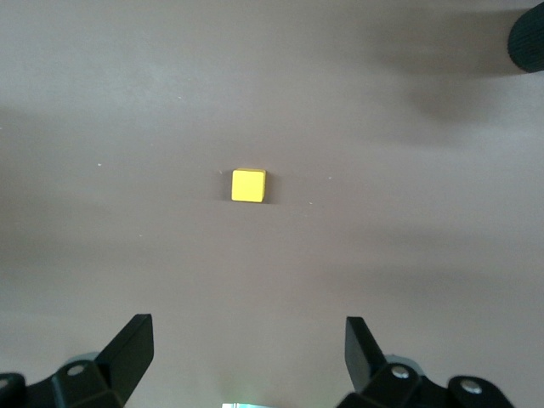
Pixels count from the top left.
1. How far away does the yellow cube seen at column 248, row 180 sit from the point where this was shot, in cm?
53.3 cm
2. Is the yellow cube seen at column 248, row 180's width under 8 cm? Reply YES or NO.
YES
